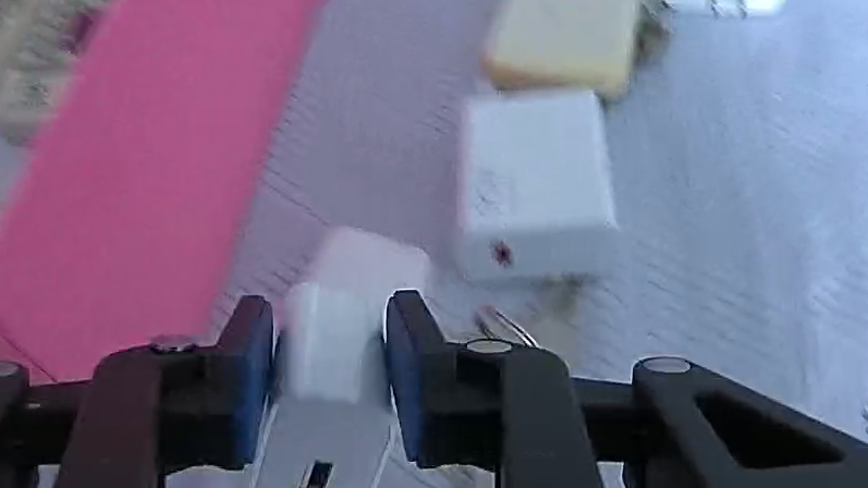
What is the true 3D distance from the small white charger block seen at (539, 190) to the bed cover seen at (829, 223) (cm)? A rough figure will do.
Straight line: 11 centimeters.
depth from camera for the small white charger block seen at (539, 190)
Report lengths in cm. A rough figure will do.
Depth: 23 centimeters.
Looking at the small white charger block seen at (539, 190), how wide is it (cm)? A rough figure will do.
About 5 centimeters, judging by the image.
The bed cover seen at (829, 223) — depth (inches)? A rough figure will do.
Its depth is about 9 inches.
